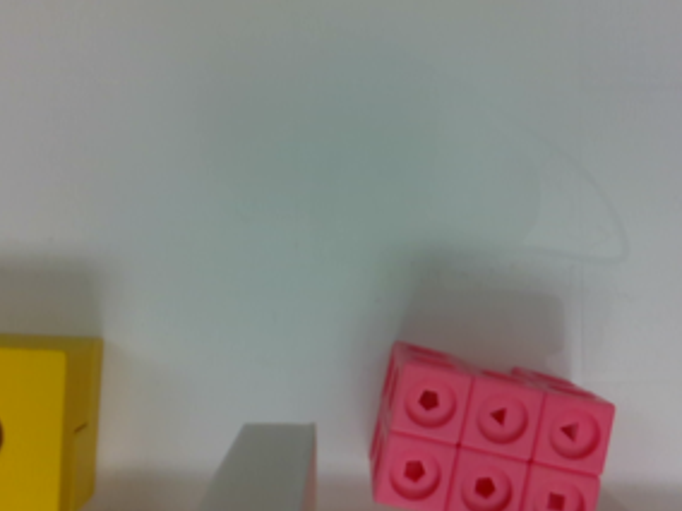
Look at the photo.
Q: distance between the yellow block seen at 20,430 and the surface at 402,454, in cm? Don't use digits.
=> Eleven centimetres.
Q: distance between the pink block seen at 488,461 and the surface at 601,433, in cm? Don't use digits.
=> Three centimetres.
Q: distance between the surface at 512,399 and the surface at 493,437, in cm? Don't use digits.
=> One centimetre.
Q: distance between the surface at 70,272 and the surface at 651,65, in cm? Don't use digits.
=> Twenty centimetres.
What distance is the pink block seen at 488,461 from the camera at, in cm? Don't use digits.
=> Twenty centimetres.
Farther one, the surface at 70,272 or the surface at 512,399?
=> The surface at 70,272.
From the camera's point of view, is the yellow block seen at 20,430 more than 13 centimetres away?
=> Yes.
